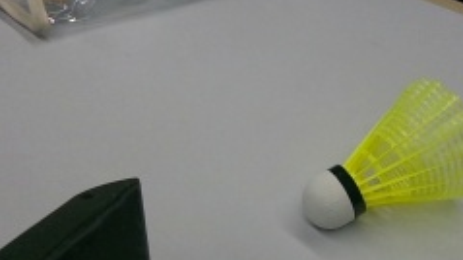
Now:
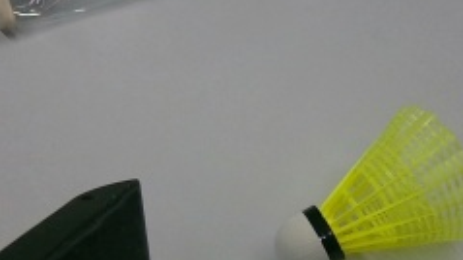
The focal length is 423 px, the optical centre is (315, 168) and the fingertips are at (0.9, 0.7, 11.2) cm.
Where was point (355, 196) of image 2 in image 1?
[374, 153]
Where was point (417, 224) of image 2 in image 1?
[428, 175]
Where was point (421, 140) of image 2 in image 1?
[429, 103]
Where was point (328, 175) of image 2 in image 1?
[342, 151]
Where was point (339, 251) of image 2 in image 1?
[362, 201]
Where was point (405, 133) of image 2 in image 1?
[415, 99]
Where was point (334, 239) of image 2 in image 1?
[357, 190]
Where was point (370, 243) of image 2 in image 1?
[388, 195]
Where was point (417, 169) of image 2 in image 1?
[427, 127]
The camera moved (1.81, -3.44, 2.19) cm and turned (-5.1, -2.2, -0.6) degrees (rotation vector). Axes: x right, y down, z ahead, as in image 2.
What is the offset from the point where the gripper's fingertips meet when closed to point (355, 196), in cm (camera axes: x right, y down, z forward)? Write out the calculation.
Match in image 1: (374, 153)
Lens distortion: small
With the camera's turn undone = (374, 153) rotated by (5.1, 2.2, 0.6) degrees = (392, 116)
Parallax in y = 116 − 196 = -80 px
Pixels from centre = 116 − 168 = -52 px
Depth = (focal length × move down − pixels from centre × move ahead) / parallax = (423 × (-3.44) − (-52) × 2.19) / (-80) = (-1455.12 − (-113.88)) / (-80) = -1341.24 / (-80) = 16.8 cm
Right of the camera = (x − centre x) × depth / focal length = (355 − 315) × 16.8 / 423 = 1.6 cm
Down from the camera = (y − centre y) × depth / focal length = (196 − 168) × 16.8 / 423 = 1.1 cm
Offset = (right, down, depth) − fingertips = (1.6, 1.1, 16.8) − (0.9, 0.7, 11.2) = (0.7, 0.4, 5.6) cm
Between the fingers? no
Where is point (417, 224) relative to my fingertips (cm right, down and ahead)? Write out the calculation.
Match in image 1: (428, 175)
Lens distortion: small
With the camera's turn undone = (428, 175) rotated by (5.1, 2.2, 0.6) degrees = (446, 138)
Parallax in y = 138 − 224 = -86 px
Pixels from centre = 138 − 168 = -30 px
Depth = (focal length × move down − pixels from centre × move ahead) / parallax = (423 × (-3.44) − (-30) × 2.19) / (-86) = (-1455.12 − (-65.7)) / (-86) = -1389.42 / (-86) = 16.2 cm
Right of the camera = (x − centre x) × depth / focal length = (417 − 315) × 16.2 / 423 = 3.9 cm
Down from the camera = (y − centre y) × depth / focal length = (224 − 168) × 16.2 / 423 = 2.1 cm
Offset = (right, down, depth) − fingertips = (3.9, 2.1, 16.2) − (0.9, 0.7, 11.2) = (3.0, 1.4, 5.0) cm
Between the fingers? no
